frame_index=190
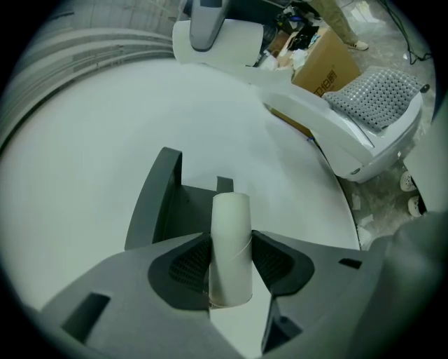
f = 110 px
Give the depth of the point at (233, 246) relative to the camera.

8.4 centimeters.

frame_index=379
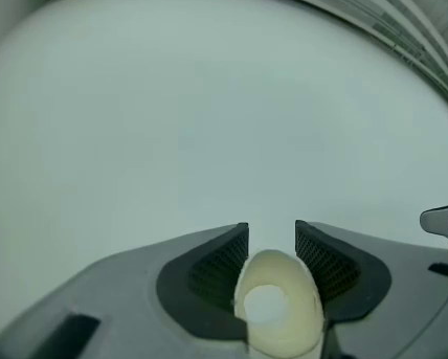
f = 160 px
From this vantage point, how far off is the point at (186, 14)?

45.9 centimeters.

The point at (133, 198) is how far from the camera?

27.6 centimeters.

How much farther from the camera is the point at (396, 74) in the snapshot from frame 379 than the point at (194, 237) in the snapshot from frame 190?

43.4 centimeters.

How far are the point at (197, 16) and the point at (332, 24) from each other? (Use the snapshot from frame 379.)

94.4 centimeters.

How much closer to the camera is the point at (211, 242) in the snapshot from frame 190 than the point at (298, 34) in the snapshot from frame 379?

38.7 centimeters.

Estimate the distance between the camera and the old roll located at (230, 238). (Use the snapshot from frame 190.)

8.7 centimeters.

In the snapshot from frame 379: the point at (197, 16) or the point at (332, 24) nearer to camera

The point at (197, 16).

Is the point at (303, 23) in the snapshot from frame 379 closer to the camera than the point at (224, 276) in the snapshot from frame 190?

Nope.

